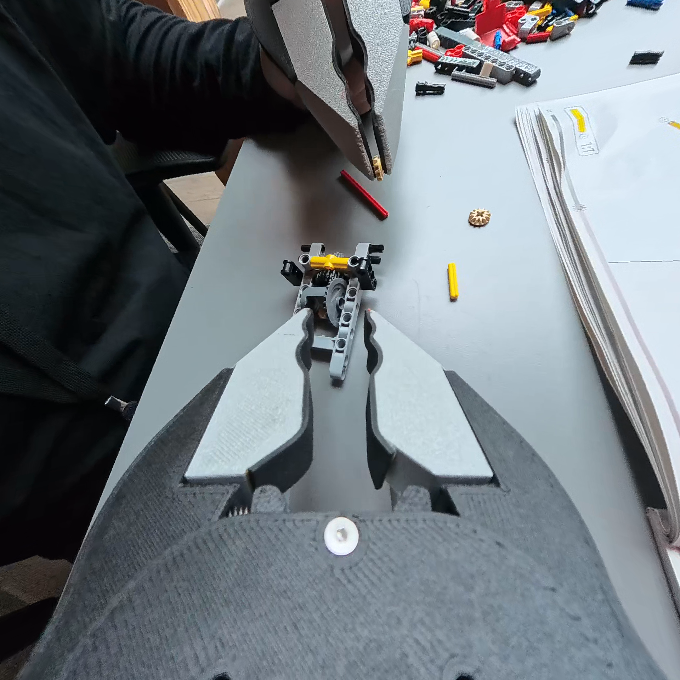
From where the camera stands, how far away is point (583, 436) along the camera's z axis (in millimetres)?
127

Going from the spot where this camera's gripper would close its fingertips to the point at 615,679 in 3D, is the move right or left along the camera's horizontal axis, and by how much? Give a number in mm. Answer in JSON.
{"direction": "right", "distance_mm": 36}

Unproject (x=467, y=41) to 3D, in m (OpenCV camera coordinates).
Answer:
(0.109, -0.256, 0.245)

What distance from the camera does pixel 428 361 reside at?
3.89 inches

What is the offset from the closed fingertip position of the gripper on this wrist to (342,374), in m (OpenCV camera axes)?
(0.002, 0.034, 0.010)

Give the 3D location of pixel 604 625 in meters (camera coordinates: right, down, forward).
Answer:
(0.040, 0.044, 0.043)

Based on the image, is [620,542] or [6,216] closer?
[620,542]

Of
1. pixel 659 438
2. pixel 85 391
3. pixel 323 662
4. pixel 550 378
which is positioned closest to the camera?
pixel 323 662

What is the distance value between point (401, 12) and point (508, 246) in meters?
0.130

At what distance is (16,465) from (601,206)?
37.9cm

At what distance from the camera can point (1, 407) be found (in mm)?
165

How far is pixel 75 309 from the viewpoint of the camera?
0.203 meters

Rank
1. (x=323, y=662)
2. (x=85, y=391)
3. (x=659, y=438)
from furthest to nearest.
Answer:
(x=85, y=391) → (x=659, y=438) → (x=323, y=662)

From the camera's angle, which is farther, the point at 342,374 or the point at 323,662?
the point at 342,374

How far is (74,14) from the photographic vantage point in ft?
0.805

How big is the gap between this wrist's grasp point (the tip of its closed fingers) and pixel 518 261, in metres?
0.110

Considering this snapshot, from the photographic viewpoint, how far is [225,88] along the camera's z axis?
266 millimetres

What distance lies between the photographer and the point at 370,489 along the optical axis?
0.460ft

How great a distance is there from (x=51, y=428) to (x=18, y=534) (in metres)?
0.086

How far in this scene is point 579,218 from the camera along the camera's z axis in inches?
6.22

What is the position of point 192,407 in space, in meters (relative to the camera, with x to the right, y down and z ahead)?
(-0.041, 0.019, 0.080)

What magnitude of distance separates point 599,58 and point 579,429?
10.79 inches

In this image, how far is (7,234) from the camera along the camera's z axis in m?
0.177

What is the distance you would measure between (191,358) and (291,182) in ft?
0.546

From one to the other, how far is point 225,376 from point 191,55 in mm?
345

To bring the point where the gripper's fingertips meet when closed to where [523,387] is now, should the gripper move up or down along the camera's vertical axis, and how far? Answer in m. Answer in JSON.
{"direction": "down", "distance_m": 0.037}

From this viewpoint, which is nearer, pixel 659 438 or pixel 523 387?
pixel 659 438
